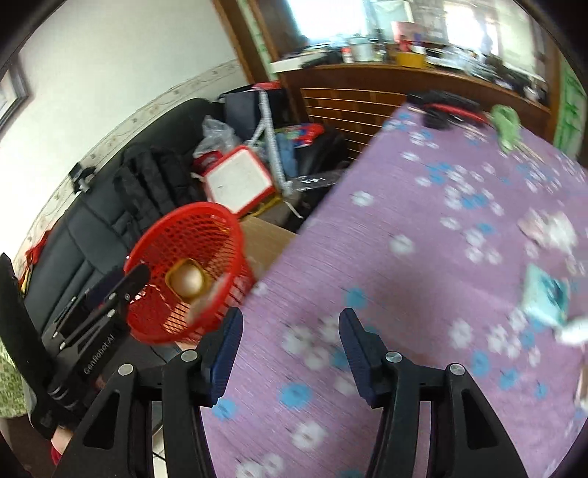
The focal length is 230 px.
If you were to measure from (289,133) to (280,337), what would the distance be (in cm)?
96.4

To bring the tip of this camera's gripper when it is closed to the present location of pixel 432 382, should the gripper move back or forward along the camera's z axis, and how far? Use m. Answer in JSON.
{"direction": "back", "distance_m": 0.069}

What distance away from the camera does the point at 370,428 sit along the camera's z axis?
131 millimetres

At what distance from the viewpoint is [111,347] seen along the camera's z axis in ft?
0.328

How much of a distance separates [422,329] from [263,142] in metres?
0.894

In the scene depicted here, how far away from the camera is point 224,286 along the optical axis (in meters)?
0.212

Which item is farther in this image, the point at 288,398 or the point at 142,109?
the point at 142,109

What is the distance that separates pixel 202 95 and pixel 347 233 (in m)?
1.396

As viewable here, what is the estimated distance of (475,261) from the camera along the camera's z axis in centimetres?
18.0

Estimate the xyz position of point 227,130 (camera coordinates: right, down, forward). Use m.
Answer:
(-0.277, -0.547, 0.861)

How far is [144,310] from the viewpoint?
0.273 m

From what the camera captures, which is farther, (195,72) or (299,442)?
(195,72)

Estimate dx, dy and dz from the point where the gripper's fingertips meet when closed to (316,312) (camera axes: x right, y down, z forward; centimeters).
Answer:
(2.3, 1.7, 7.4)

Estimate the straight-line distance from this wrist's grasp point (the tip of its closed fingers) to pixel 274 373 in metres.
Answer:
0.085

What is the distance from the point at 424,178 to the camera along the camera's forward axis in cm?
26.7

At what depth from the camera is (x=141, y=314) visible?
0.261m

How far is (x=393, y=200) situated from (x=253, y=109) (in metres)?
0.894

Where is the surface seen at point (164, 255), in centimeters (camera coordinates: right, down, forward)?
(-20.8, 0.2, 33.1)

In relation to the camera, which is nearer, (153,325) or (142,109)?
(153,325)

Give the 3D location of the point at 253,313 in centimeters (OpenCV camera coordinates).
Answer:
(-3.8, 5.9, 22.0)

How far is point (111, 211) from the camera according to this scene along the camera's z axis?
2.503ft

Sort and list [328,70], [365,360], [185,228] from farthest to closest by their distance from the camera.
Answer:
[328,70]
[185,228]
[365,360]

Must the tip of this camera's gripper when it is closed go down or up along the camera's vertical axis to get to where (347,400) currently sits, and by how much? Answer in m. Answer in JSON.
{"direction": "down", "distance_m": 0.082}

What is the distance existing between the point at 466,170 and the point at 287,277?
1.049ft

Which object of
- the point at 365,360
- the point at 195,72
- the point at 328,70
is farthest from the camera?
the point at 195,72

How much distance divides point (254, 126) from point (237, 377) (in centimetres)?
101.8

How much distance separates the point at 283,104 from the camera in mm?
964
